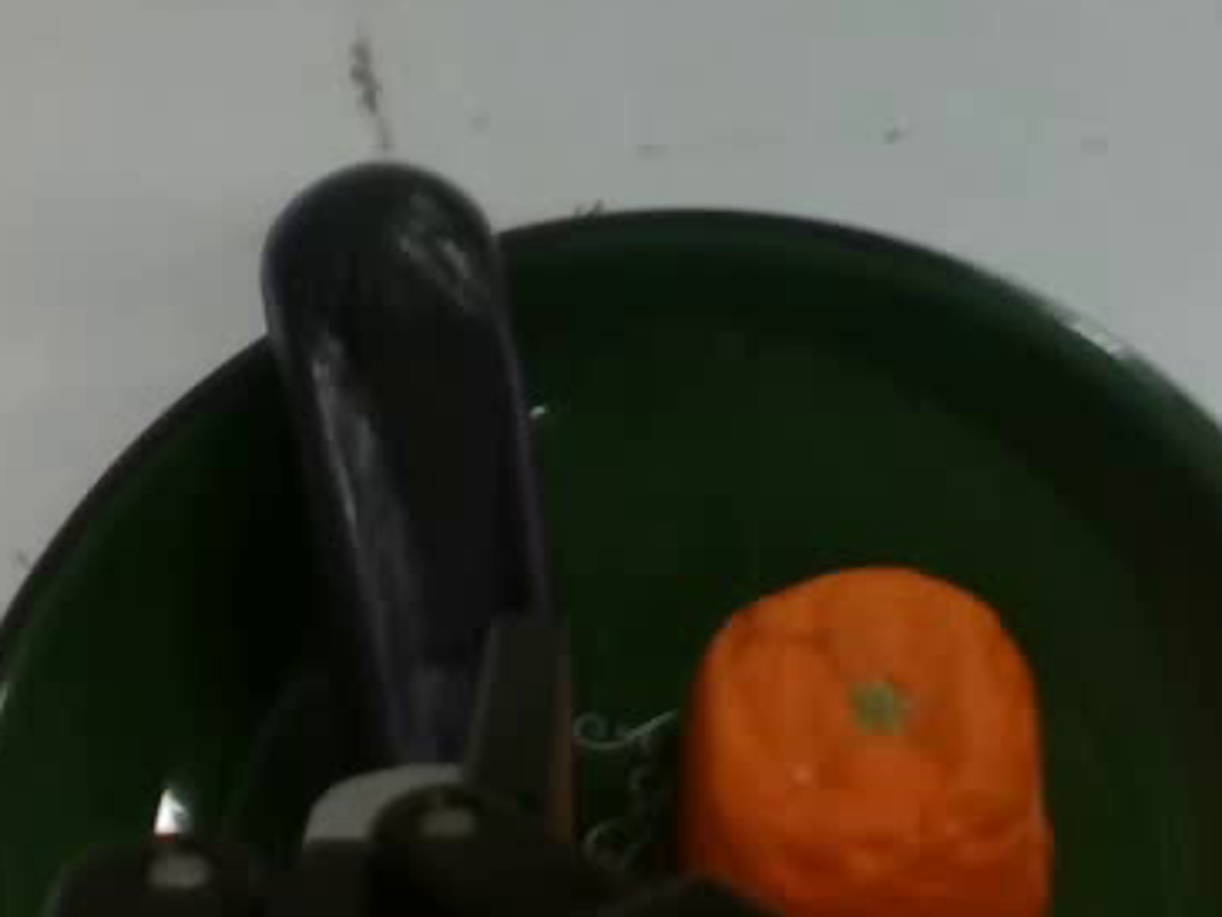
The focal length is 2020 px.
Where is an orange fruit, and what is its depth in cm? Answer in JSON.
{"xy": [874, 770], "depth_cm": 28.3}
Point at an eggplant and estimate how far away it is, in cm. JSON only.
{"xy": [404, 441], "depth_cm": 30.8}
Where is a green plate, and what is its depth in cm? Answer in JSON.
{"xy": [1183, 505], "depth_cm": 32.7}
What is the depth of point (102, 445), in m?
0.374
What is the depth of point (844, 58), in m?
0.415
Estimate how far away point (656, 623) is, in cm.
34.6
